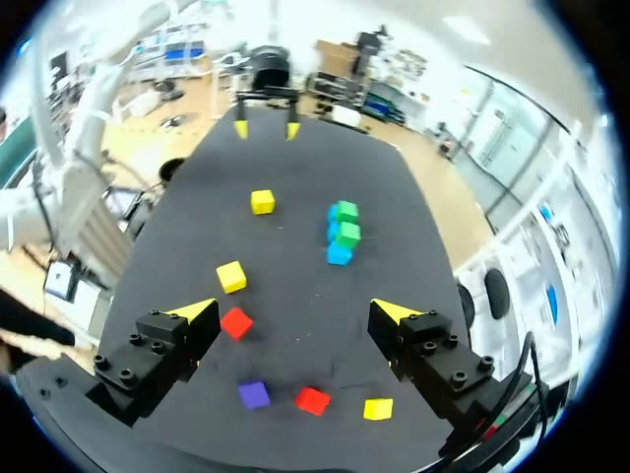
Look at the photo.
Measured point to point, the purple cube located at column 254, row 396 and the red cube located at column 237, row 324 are 0.092 m apart.
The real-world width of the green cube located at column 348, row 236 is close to 0.039 m.
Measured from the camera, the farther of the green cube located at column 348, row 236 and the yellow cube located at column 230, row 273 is the green cube.
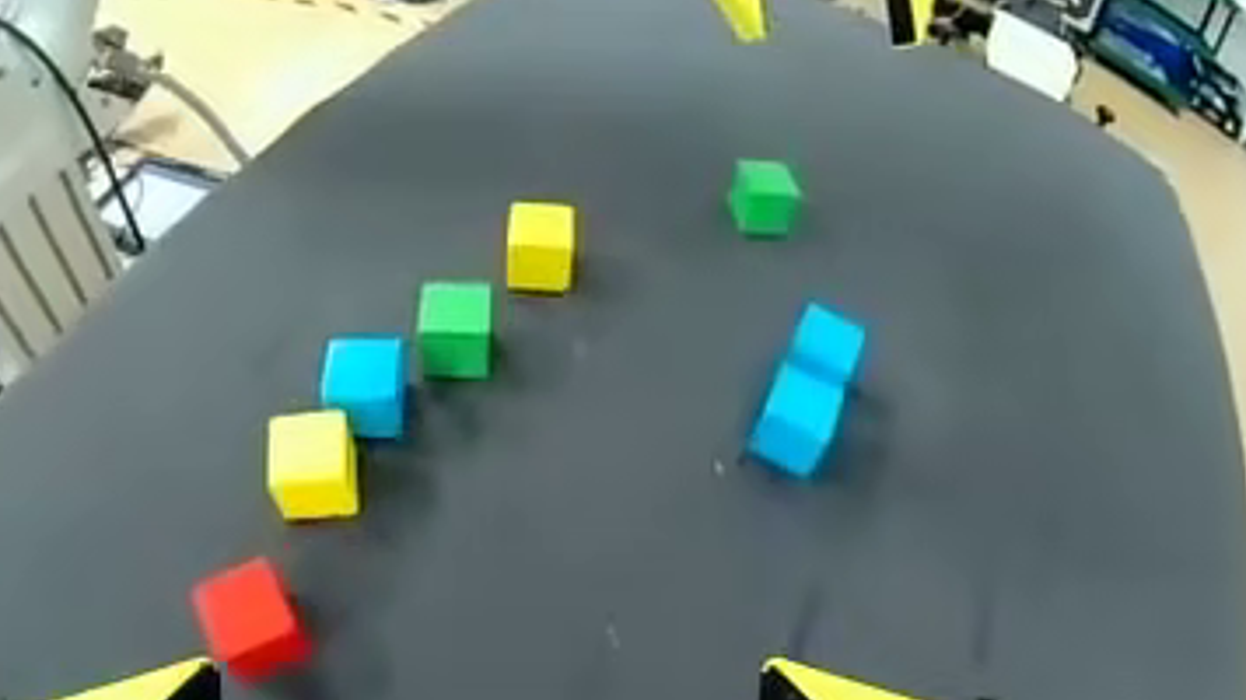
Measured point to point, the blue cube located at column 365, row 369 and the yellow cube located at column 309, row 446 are 0.041 m apart.
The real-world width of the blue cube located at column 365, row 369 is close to 0.034 m.
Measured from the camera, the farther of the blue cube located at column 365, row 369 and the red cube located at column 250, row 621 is the blue cube.
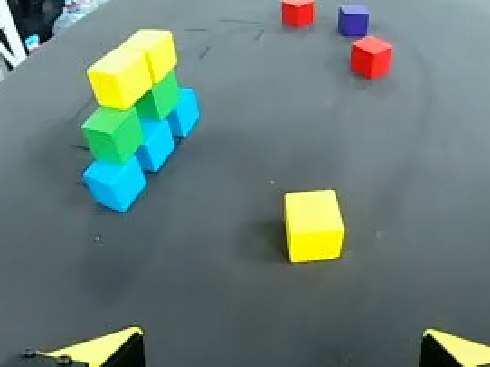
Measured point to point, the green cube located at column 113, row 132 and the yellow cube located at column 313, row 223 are 0.139 m apart.
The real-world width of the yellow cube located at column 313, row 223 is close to 0.032 m.
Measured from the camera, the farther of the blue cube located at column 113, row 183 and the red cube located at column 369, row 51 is the red cube.
